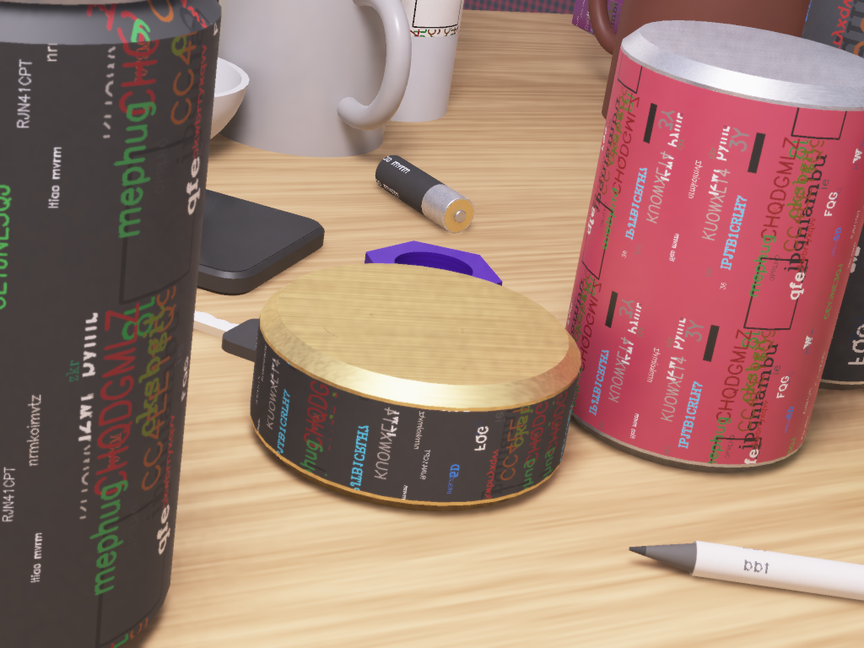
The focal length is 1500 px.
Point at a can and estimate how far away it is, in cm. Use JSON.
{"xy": [717, 243], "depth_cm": 38.4}
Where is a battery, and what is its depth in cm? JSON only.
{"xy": [424, 194], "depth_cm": 56.8}
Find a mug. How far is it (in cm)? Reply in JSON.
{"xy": [316, 72], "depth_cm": 61.1}
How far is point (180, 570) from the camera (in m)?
0.333
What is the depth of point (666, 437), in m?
0.407
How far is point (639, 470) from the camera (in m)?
0.409
